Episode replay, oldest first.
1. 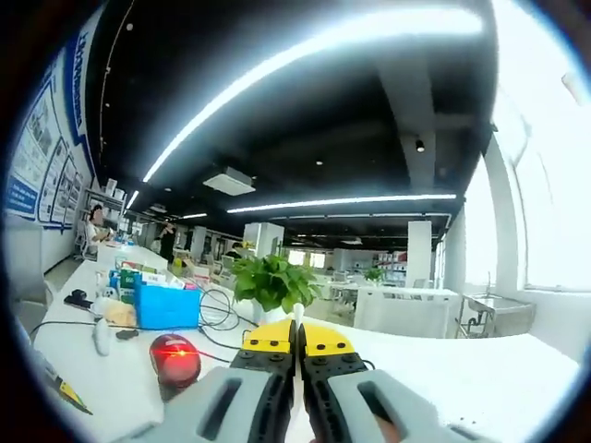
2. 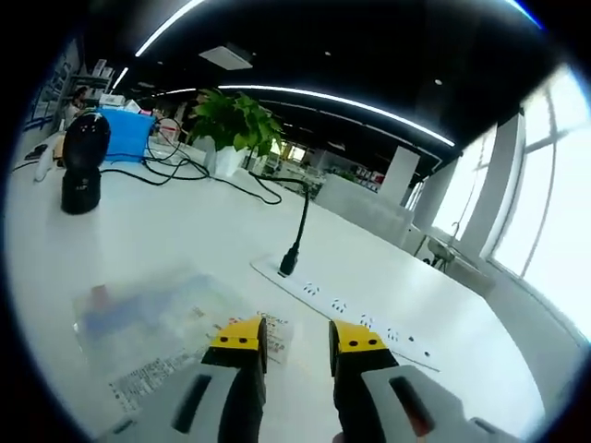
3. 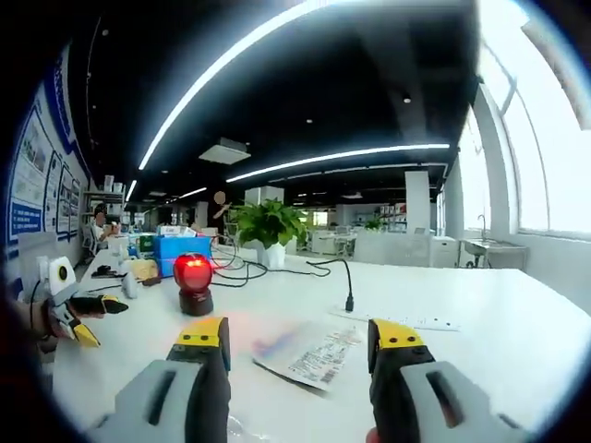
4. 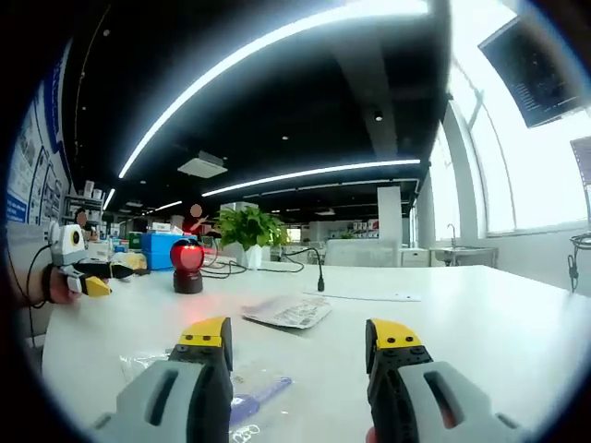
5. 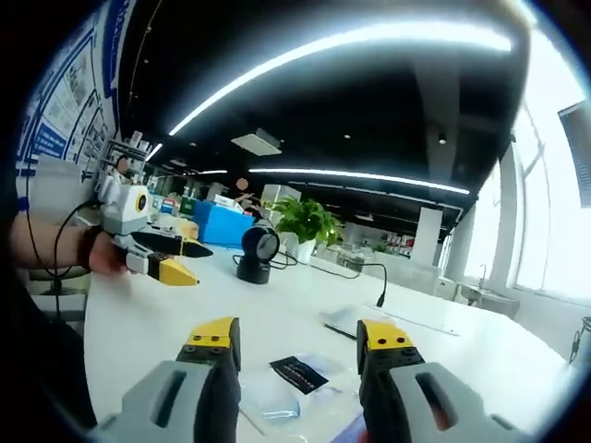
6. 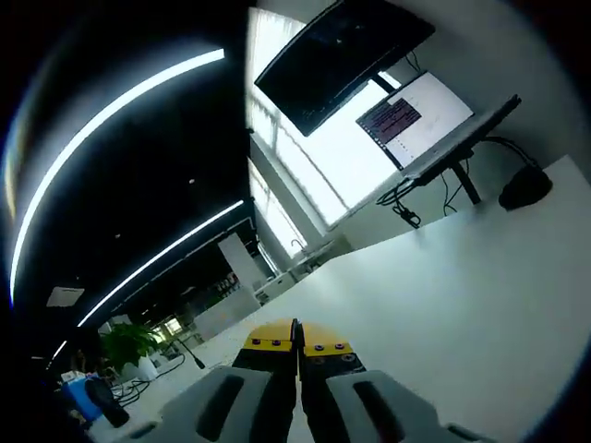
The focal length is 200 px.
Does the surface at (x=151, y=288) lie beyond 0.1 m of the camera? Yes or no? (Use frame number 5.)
Yes
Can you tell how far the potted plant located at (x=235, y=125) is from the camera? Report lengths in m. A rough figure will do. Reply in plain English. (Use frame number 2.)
That's 0.5 m.
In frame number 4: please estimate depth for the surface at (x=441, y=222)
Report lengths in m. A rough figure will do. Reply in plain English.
Roughly 3.0 m from the viewpoint.
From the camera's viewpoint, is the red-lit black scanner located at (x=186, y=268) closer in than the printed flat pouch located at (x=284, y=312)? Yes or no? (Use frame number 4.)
No
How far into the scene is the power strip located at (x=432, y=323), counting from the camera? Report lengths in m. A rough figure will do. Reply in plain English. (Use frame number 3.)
Around 0.3 m.
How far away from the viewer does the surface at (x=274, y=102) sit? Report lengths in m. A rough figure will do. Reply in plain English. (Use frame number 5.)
The depth is 2.7 m.
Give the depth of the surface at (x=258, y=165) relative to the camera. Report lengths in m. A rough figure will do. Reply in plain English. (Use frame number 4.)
Its depth is about 4.1 m.
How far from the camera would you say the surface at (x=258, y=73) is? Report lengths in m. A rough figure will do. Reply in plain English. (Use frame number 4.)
About 1.8 m.
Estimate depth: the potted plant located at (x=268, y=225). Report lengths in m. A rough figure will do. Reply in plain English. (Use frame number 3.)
The camera is 0.8 m from the potted plant located at (x=268, y=225).
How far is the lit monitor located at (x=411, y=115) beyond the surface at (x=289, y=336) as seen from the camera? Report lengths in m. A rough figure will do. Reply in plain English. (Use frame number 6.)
Depth difference is 0.4 m.
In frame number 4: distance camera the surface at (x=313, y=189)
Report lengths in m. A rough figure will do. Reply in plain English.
It's 5.2 m away.
